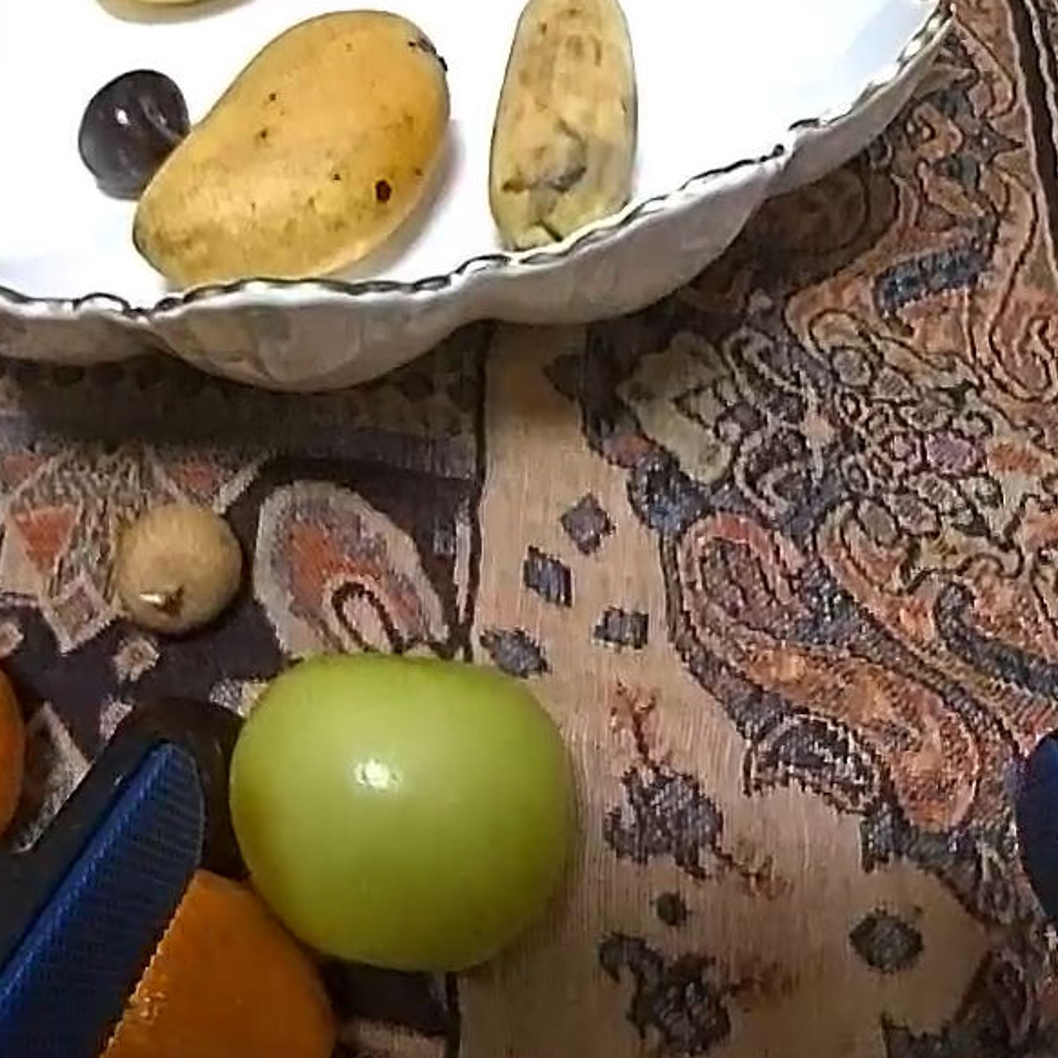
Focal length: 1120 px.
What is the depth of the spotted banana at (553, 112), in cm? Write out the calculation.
Real size: about 2.9 cm
Endpoints: (497, 110), (637, 116)
Size in pixels = sqrt((637 - 497)^2 + (116 - 110)^2) = 140 px
Depth = focal length * real size / size in pixels = 1120 * 2.9 / 140 = 23.2 cm
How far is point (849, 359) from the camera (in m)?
0.227
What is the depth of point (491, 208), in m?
0.221
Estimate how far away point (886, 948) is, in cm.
15.6
